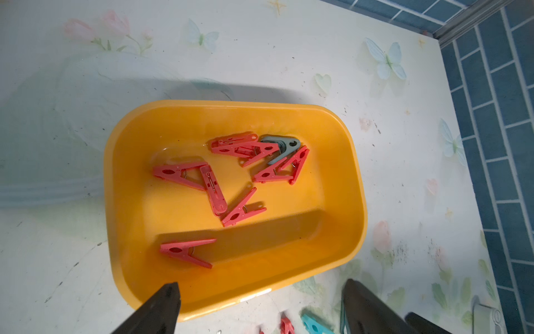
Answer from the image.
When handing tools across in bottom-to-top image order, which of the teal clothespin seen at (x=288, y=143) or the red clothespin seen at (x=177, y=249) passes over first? the red clothespin
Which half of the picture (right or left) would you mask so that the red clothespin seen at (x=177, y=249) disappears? left
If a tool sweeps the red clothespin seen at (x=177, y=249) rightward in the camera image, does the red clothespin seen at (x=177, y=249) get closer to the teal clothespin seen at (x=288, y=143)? yes
